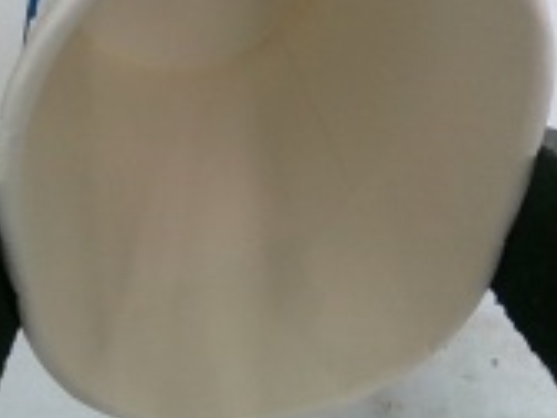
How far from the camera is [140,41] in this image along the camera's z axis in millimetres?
145

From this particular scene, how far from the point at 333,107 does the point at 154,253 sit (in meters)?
0.041

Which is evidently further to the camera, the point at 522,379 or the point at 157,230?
the point at 522,379

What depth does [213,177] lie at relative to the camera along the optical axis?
0.134 metres

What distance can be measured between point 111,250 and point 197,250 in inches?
0.74

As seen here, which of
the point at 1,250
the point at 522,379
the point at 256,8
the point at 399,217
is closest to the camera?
the point at 1,250

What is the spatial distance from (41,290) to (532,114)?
0.067m

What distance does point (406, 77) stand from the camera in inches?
4.32

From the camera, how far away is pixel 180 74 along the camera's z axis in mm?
149

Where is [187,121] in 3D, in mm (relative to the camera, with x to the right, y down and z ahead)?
(-18, -17, 141)

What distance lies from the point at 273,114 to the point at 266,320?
0.042 m

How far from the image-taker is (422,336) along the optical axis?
0.113 m

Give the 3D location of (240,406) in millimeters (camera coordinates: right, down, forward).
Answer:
(-6, 30, 108)

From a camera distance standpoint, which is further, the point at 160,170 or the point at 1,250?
the point at 160,170

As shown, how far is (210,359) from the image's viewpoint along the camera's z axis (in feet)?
0.363

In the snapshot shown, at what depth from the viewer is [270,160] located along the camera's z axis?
0.446ft

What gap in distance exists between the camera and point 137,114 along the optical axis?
13.6 cm

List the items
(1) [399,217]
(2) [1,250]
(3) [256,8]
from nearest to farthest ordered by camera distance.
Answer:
1. (2) [1,250]
2. (1) [399,217]
3. (3) [256,8]

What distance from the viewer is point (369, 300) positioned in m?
0.119

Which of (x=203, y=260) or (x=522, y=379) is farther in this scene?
(x=522, y=379)

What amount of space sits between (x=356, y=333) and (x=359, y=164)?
28 millimetres

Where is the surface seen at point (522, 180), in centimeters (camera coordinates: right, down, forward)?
(3.3, -0.4, 10.2)
